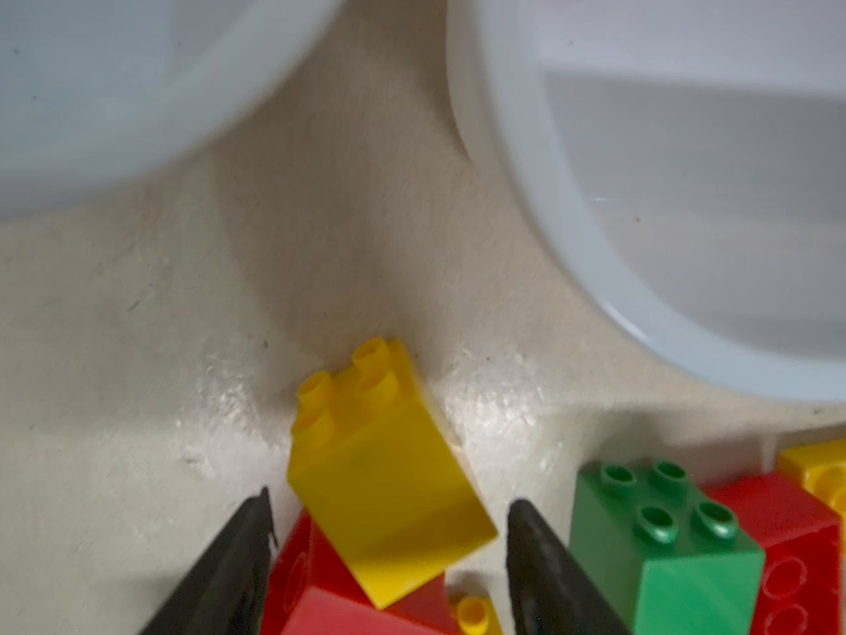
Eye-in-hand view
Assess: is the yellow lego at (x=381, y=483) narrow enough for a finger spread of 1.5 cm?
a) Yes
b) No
b
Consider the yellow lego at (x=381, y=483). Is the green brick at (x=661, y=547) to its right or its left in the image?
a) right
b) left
a
